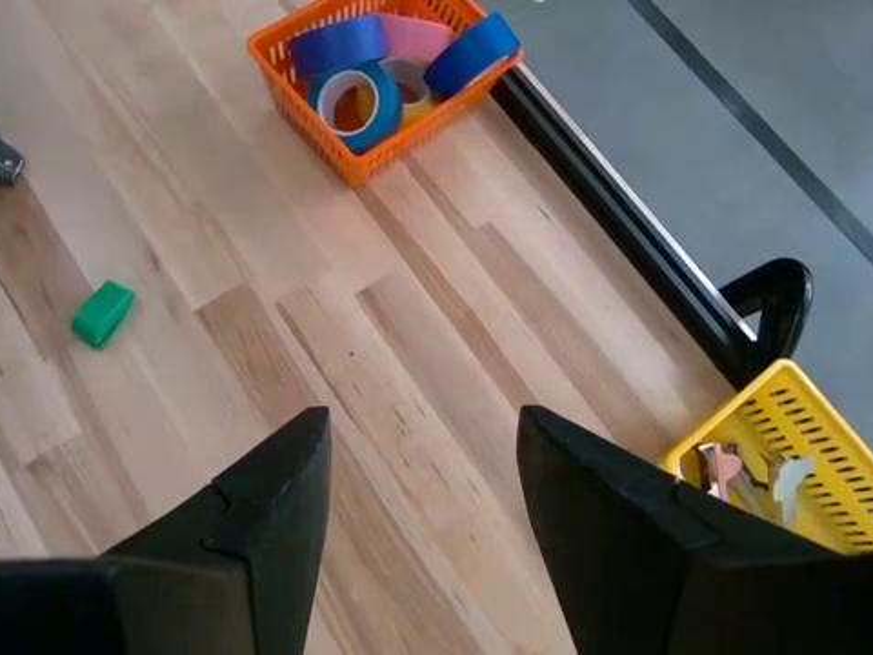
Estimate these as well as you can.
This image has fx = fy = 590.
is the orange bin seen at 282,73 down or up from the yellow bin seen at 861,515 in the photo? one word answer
Up
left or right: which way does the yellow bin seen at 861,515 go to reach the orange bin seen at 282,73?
Left
